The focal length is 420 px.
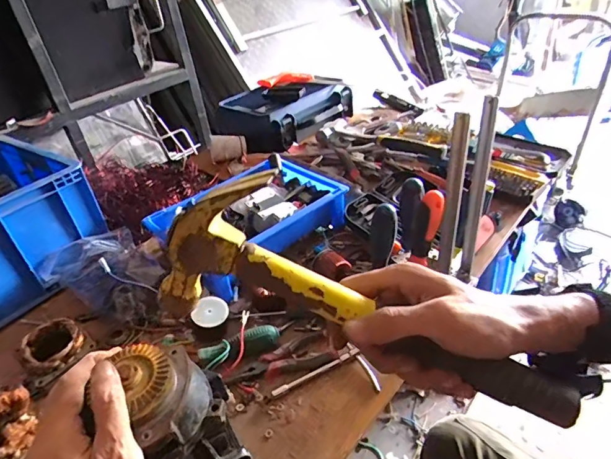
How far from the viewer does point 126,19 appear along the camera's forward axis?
1.108 meters

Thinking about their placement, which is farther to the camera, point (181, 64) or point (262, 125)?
point (181, 64)

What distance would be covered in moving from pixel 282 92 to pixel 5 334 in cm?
83.2

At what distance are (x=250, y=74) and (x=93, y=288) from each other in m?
1.607

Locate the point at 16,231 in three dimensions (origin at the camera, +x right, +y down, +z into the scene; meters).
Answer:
(-0.455, 0.002, 0.661)

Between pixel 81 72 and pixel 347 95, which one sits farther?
pixel 347 95

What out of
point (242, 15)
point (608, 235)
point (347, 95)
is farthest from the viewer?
point (242, 15)

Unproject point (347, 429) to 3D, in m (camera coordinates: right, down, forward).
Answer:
(0.049, 0.231, 0.485)

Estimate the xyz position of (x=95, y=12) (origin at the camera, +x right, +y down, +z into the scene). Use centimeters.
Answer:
(-51.7, -53.4, 103.2)

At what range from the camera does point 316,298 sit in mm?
286

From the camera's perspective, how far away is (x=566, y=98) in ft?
6.673

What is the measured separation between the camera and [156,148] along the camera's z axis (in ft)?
4.865

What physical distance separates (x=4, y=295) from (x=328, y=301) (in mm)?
623

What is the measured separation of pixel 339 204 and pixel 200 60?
5.535 feet

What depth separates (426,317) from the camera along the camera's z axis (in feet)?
0.862

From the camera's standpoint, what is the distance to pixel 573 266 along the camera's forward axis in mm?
1660

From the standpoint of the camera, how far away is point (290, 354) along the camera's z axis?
575 mm

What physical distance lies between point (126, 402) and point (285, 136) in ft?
2.883

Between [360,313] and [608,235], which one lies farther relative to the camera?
[608,235]

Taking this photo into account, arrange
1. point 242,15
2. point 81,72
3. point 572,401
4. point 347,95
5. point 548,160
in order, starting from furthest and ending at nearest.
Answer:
1. point 242,15
2. point 347,95
3. point 81,72
4. point 548,160
5. point 572,401

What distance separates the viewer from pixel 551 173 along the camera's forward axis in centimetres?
85.5

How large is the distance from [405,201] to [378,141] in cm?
44.4

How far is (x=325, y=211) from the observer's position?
2.470 ft
